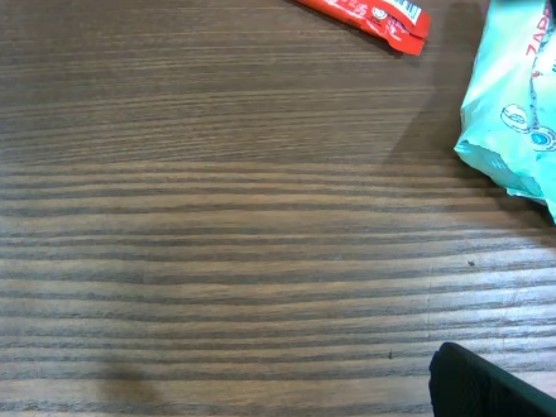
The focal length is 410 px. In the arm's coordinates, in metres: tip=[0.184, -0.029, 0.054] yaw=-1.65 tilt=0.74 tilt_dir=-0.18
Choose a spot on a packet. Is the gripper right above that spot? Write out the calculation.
Packet: pixel (541, 106)
Where the gripper would land: (200, 357)
Offset right in the picture ~ 0.146 m
Offset up in the picture ~ 0.106 m
Picture right, in the arm's axes = (cos(yaw), sin(yaw)) = (cos(-1.65), sin(-1.65)) = (-0.079, -0.997)
Picture up, in the arm's axes = (-sin(yaw), cos(yaw)) = (0.997, -0.079)
Move = offset right * picture right + offset up * picture up = 0.146 * (-0.079, -0.997) + 0.106 * (0.997, -0.079) = (0.094, -0.154) m
New position = tip + move = (0.184, -0.029) + (0.094, -0.154) = (0.278, -0.183) m
Distance to move = sqrt(0.094**2 + (-0.154)**2) = 0.180 m
Lined up (within 0.02 m)? 0.180 >= 0.02, so no
